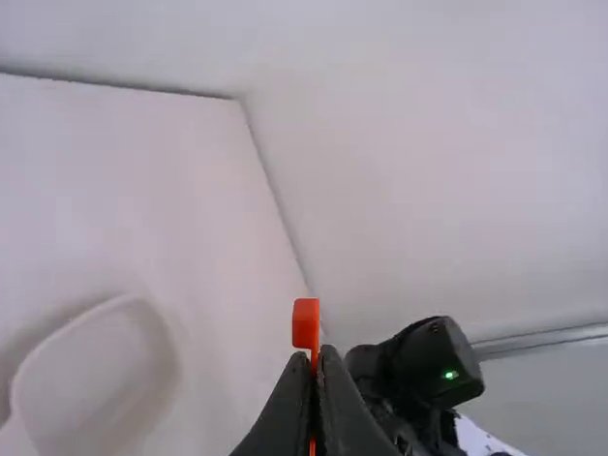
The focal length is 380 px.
1. Give the depth of point (319, 37) relative to the camera. Use a full sentence.
Point (319, 37) lies at roughly 75.5 centimeters from the camera.
2. Give the depth of point (383, 348) relative to the camera. Use a full sentence.
Point (383, 348) lies at roughly 34.6 centimeters from the camera.
3. Give the depth of point (192, 386) relative to the camera. Use a full sentence.
Point (192, 386) lies at roughly 54.1 centimeters from the camera.
4. Give the depth of point (267, 187) relative to the camera. Use a full sentence.
Point (267, 187) lies at roughly 98.9 centimeters from the camera.
5. Give the depth of point (507, 435) relative to the camera. Use a full sentence.
Point (507, 435) lies at roughly 99.4 centimeters from the camera.
6. Give the depth of point (581, 256) relative to the camera. Use a full sentence.
Point (581, 256) lies at roughly 84.2 centimeters from the camera.
7. Check: point (589, 288) nearer than 50 centimeters to camera?
Nope.
